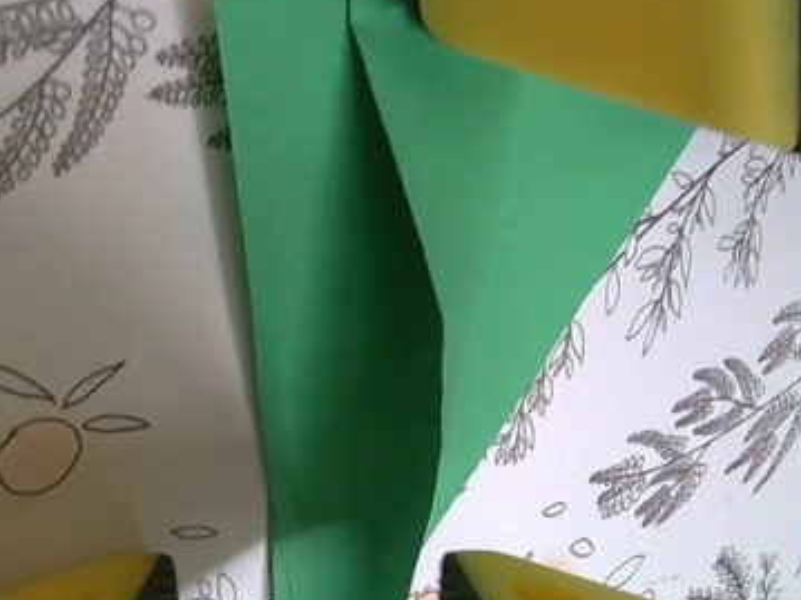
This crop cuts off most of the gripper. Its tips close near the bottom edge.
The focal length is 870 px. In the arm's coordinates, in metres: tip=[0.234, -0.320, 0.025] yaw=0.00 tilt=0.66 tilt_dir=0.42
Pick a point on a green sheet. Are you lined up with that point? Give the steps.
Green sheet: at (422, 259)
Where the gripper would land if it went straight down: (256, 549)
Error right in the picture ≈ 0.022 m
Error up in the picture ≈ 0.032 m
Picture right, in the arm's axes = (cos(yaw), sin(yaw)) = (cos(0.00), sin(0.00)) = (1.000, 0.000)
Picture up, in the arm's axes = (-sin(yaw), cos(yaw)) = (0.000, 1.000)
Move = error right × picture right + error up × picture up = 0.022 × (1.000, 0.000) + 0.032 × (0.000, 1.000) = (0.022, 0.032) m
Goal = tip + move = (0.234, -0.320) + (0.022, 0.032) = (0.256, -0.288) m
Length of the move = √(0.022² + 0.032²) = 0.039 m
Lined up (within 0.02 m)? 0.039 ≥ 0.02, so no
